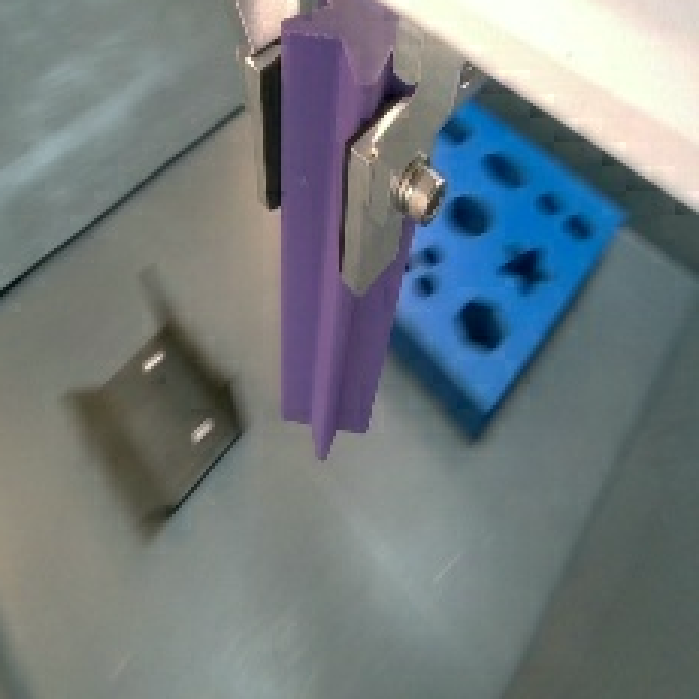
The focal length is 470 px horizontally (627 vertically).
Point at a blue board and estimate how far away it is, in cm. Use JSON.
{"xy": [518, 234], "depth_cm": 45.2}
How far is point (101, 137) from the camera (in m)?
0.54
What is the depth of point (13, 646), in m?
0.36
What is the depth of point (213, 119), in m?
0.60
